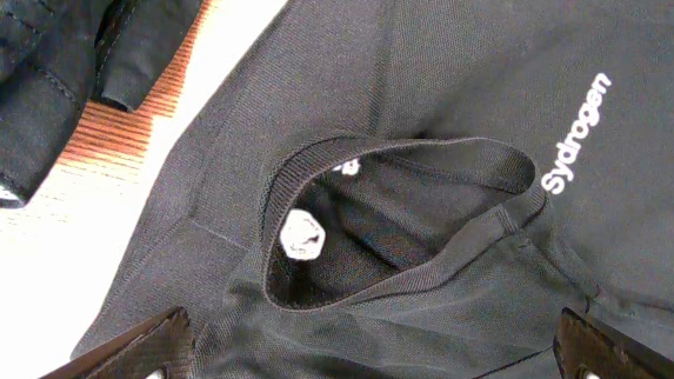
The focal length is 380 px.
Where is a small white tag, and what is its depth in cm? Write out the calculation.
Position in the image: (304, 233)
Edges: (292, 259), (312, 216)
Span in pixels = √((312 - 292)² + (259 - 216)²) = 47 px
True span ≈ 1.7 cm
Distance from the camera = focal length × true span / span in pixels = 380 × 1.7 / 47 = 13.7 cm
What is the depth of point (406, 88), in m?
0.162
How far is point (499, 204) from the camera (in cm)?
18.0
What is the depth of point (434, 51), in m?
0.165
